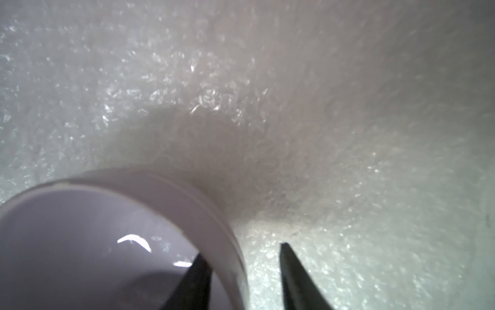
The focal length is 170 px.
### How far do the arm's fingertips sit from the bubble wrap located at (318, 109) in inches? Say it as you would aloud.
Four inches

